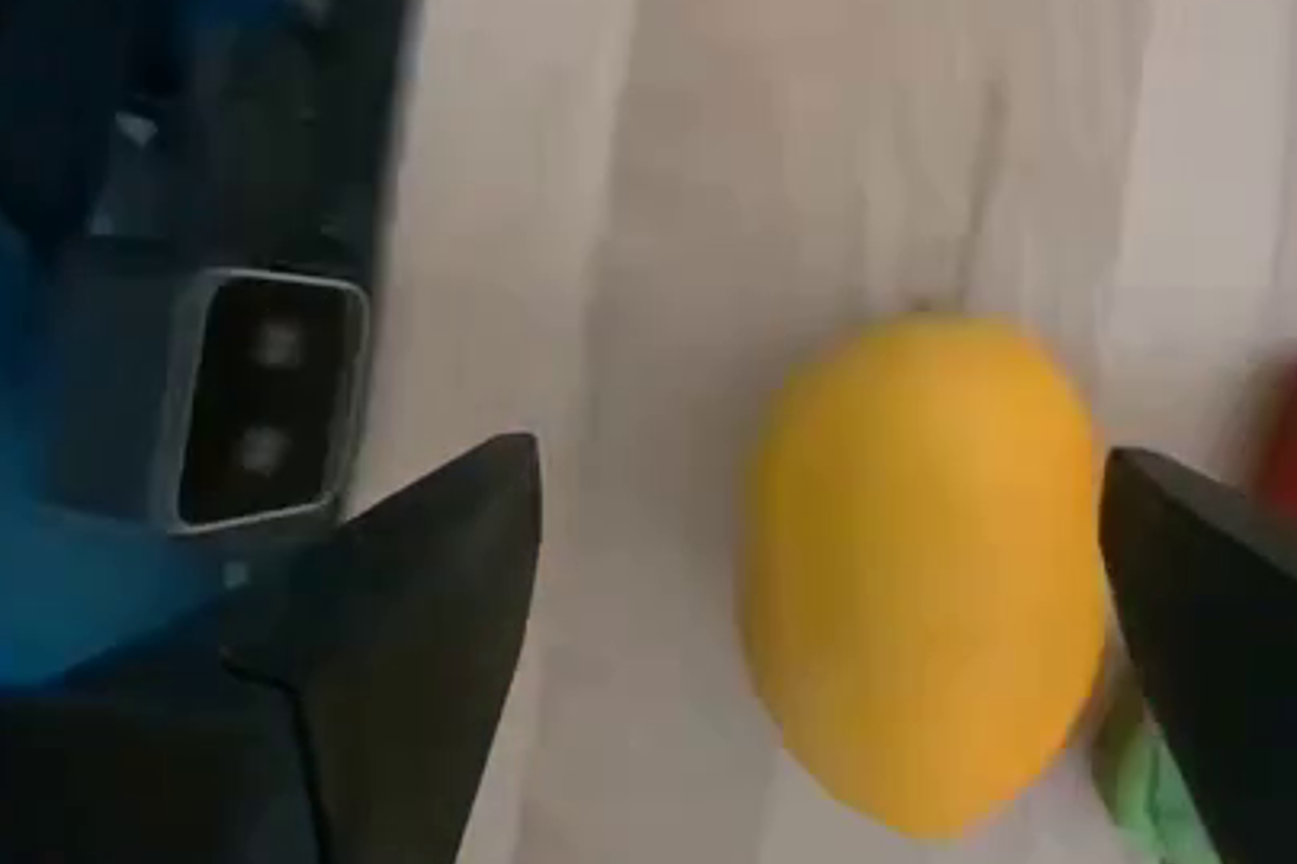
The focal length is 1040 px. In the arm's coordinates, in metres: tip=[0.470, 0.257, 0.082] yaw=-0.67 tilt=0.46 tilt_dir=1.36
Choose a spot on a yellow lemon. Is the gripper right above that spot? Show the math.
Yellow lemon: at (919, 621)
Going straight down, the gripper lands at: (871, 448)
Gap right in the picture ≈ 0.007 m
Gap up in the picture ≈ -0.023 m
Picture right, in the arm's axes = (cos(yaw), sin(yaw)) = (cos(-0.67), sin(-0.67)) = (0.784, -0.621)
Picture up, in the arm's axes = (-sin(yaw), cos(yaw)) = (0.621, 0.784)
Move = gap right × picture right + gap up × picture up = 0.007 × (0.784, -0.621) + (-0.023) × (0.621, 0.784) = (-0.009, -0.022) m
Goal = tip + move = (0.470, 0.257) + (-0.009, -0.022) = (0.461, 0.235) m
Length of the move = √((-0.009)² + (-0.022)²) = 0.024 m
Lined up (within 0.02 m)? 0.024 ≥ 0.02, so no
